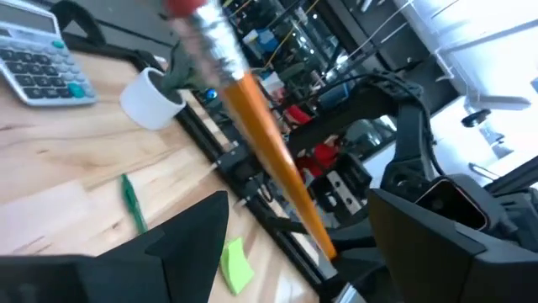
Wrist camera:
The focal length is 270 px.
> Give me the in-plane correction for aiming the gripper at the calculator.
left 32.2 cm / up 3.1 cm
> so is the green pen left of the tool tip or what
Reply YES or NO.
YES
> find the forward offset of the green pen from the fingertips along the gripper's pointing direction
24.3 cm
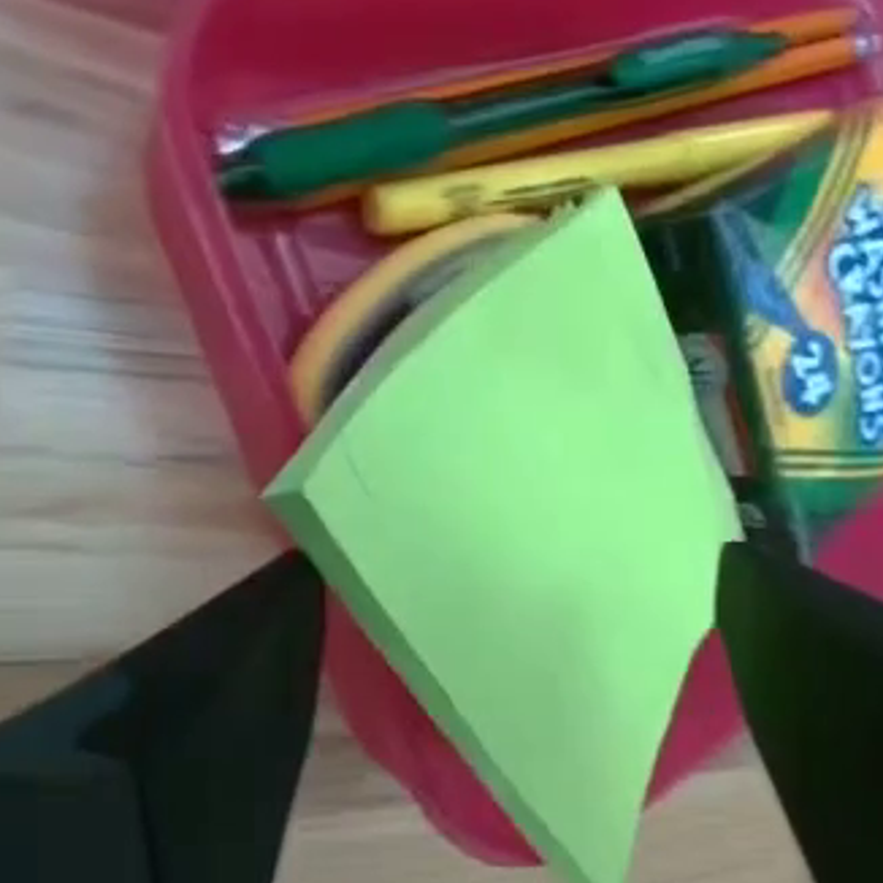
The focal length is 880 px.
> Give me the in-plane correction for aiming the gripper at the yellow-green crayon box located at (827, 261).
right 6.4 cm / up 2.9 cm
> find the forward offset of the yellow-green crayon box from the fingertips along the gripper's pointing direction
7.2 cm
